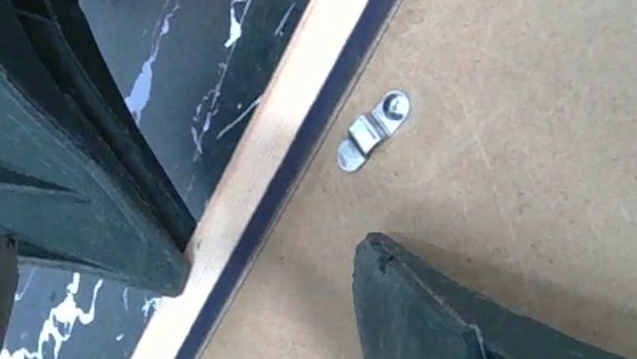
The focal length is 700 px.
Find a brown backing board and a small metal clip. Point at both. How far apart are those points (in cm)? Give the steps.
Brown backing board: at (631, 170), depth ≈ 11.7 cm
Small metal clip: at (376, 125), depth ≈ 15.5 cm
Offset in the image plane ≈ 3.6 cm
Depth offset = 15.5 − 11.7 = 3.8 cm
Distance = √(offset in the image plane² + depth offset²) = √(3.6² + 3.8²) = 5.2 cm
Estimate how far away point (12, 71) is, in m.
0.158
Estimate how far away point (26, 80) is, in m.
0.161
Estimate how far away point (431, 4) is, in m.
0.146
